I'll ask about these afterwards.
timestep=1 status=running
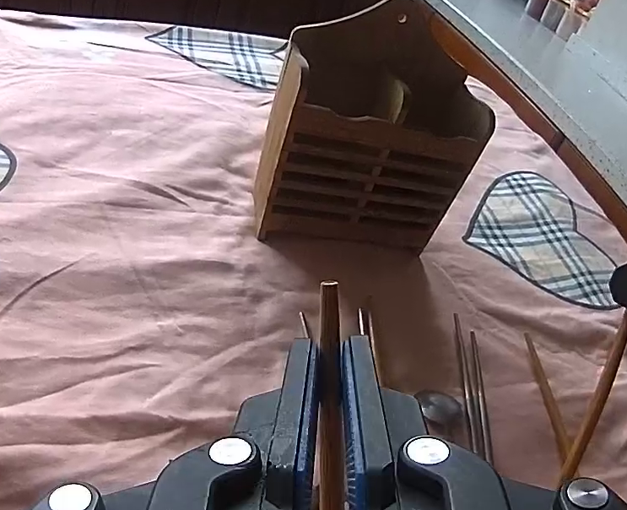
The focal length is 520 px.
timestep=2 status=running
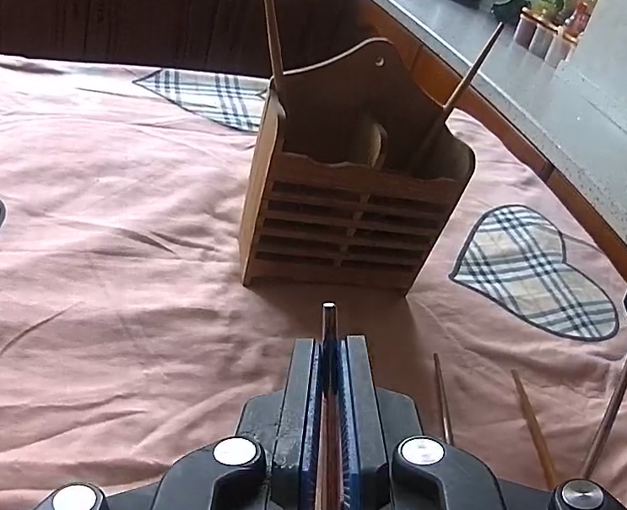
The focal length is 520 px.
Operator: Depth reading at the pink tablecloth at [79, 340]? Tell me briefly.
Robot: Its depth is about 30.8 centimeters.
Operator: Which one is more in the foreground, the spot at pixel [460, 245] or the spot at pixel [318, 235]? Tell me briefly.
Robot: The spot at pixel [318, 235] is closer.
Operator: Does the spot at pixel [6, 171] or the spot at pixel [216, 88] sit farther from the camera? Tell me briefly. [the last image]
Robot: The spot at pixel [216, 88] lies farther out.
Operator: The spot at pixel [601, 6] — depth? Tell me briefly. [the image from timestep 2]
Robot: Its depth is about 90.9 centimeters.
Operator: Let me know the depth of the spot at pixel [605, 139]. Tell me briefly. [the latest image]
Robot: That's 79.5 centimeters.
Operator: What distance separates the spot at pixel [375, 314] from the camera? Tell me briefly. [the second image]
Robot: Maybe 40.8 centimeters.
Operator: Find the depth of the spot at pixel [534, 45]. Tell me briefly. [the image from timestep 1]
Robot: 91.9 centimeters or so.
